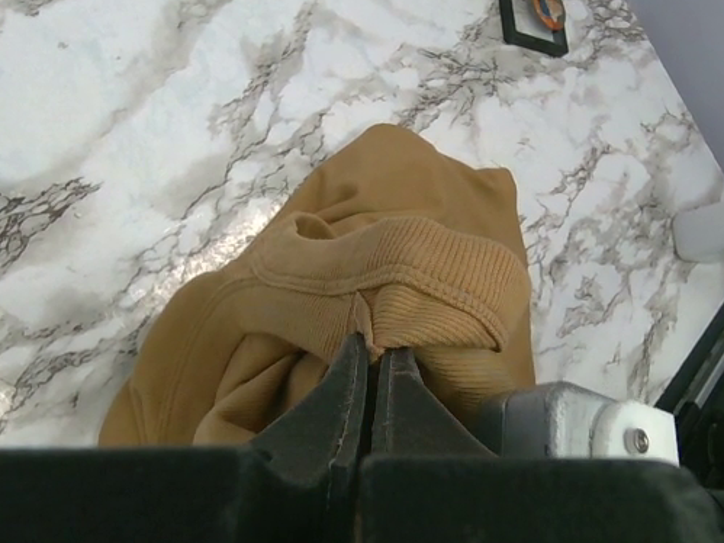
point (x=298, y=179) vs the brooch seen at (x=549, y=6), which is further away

The brooch seen at (x=549, y=6).

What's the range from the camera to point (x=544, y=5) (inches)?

Its depth is about 19.6 in.

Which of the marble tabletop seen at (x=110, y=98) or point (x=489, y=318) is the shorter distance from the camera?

Point (x=489, y=318) is closer.

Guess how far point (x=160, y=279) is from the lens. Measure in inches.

Maybe 12.8 in.

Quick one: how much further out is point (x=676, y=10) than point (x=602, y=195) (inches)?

The gap is 3.7 in.

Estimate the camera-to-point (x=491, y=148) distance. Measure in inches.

I'd say 17.9 in.

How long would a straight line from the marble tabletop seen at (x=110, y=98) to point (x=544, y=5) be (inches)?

Looks like 14.7 in.

